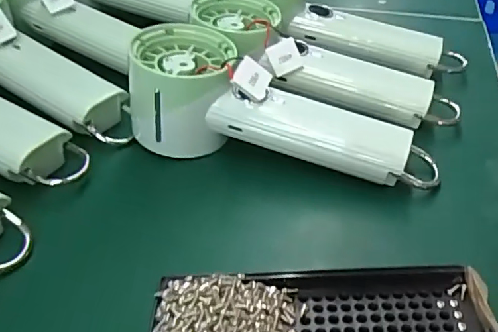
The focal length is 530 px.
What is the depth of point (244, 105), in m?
0.29
